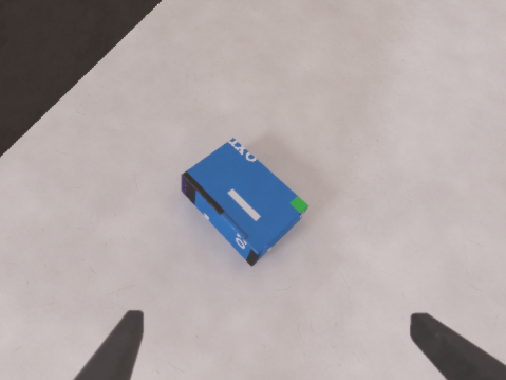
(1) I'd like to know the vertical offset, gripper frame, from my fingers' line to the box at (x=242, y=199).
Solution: 15 millimetres up
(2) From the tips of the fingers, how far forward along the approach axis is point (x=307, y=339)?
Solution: 83 millimetres
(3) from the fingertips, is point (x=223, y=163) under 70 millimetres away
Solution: no
